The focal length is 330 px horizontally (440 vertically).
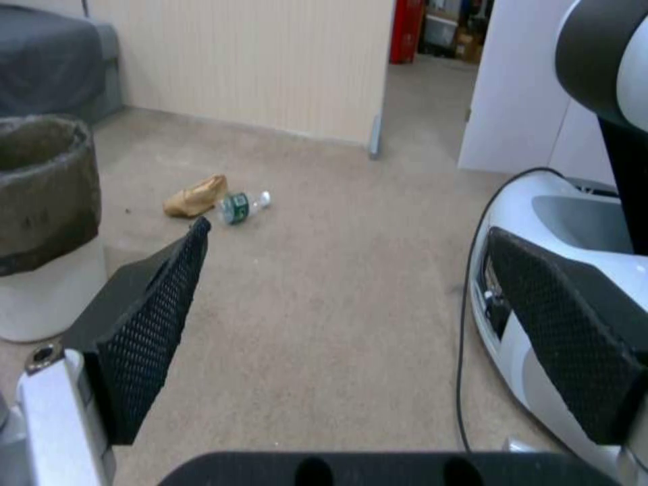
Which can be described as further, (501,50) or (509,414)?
(501,50)

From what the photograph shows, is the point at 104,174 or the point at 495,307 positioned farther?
the point at 104,174

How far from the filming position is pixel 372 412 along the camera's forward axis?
0.58 m

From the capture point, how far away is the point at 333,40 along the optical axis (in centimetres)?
139.9

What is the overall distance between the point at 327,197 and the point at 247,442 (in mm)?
724

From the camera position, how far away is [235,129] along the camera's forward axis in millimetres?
1512

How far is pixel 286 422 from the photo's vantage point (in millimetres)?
554

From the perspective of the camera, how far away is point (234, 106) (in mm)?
1540

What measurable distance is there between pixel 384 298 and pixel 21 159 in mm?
805

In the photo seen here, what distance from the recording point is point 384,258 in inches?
36.24

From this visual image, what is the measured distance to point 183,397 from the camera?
56.6cm

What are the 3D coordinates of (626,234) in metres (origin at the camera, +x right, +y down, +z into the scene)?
(0.621, -0.017, 0.687)

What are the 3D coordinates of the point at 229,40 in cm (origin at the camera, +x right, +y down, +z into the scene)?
(-42.6, -66.8, 143.5)

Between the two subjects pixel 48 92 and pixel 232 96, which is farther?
pixel 232 96

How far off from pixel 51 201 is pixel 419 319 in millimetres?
721

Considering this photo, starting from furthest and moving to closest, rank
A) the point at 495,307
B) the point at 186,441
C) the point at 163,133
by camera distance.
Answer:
the point at 163,133, the point at 495,307, the point at 186,441

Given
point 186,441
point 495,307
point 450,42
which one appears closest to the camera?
point 186,441

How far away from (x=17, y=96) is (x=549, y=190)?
4.908ft

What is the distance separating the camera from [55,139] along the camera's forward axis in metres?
0.68

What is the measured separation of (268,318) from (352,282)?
22.7 centimetres

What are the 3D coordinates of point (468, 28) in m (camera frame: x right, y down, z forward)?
(1.745, -2.017, 4.087)

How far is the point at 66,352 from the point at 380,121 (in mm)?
1504

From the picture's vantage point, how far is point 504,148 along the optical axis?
142.8cm
